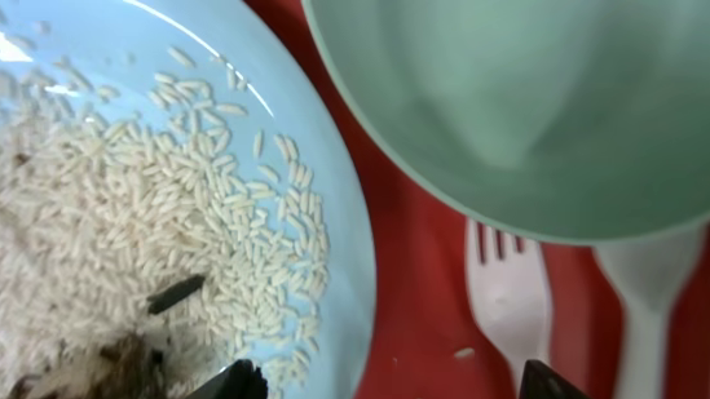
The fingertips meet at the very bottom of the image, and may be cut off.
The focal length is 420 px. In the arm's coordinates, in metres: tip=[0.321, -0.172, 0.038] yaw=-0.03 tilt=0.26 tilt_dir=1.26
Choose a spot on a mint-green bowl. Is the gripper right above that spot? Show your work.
Mint-green bowl: pixel (594, 120)
Going straight down, the gripper lands at: (379, 310)
Gap right in the picture ≈ 0.065 m
Gap up in the picture ≈ 0.062 m
Picture right, in the arm's axes = (cos(yaw), sin(yaw)) = (cos(-0.03), sin(-0.03)) = (1.000, -0.030)
Picture up, in the arm's axes = (-sin(yaw), cos(yaw)) = (0.030, 1.000)
Move = gap right × picture right + gap up × picture up = 0.065 × (1.000, -0.030) + 0.062 × (0.030, 1.000) = (0.067, 0.060) m
Goal = tip + move = (0.321, -0.172) + (0.067, 0.060) = (0.388, -0.112) m
Distance to move = √(0.067² + 0.060²) = 0.090 m
Lined up (within 0.02 m)? 0.090 ≥ 0.02, so no
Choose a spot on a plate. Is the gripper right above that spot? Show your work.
Plate: pixel (215, 27)
Going straight down, the gripper lands at: (379, 310)
Gap right in the picture ≈ -0.046 m
Gap up in the picture ≈ 0.085 m
Picture right, in the arm's axes = (cos(yaw), sin(yaw)) = (cos(-0.03), sin(-0.03)) = (1.000, -0.030)
Picture up, in the arm's axes = (-sin(yaw), cos(yaw)) = (0.030, 1.000)
Move = gap right × picture right + gap up × picture up = -0.046 × (1.000, -0.030) + 0.085 × (0.030, 1.000) = (-0.043, 0.086) m
Goal = tip + move = (0.321, -0.172) + (-0.043, 0.086) = (0.278, -0.086) m
Distance to move = √((-0.043)² + 0.086²) = 0.096 m
Lined up (within 0.02 m)? 0.096 ≥ 0.02, so no
